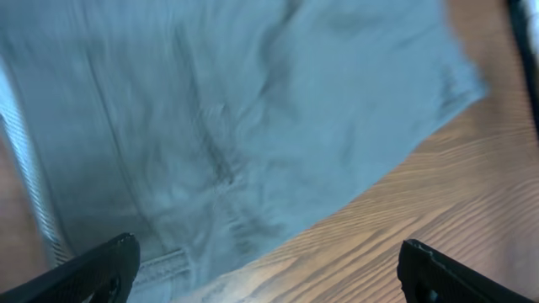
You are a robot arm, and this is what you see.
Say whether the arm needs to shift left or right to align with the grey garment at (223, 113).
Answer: left
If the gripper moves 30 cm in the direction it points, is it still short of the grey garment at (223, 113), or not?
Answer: no
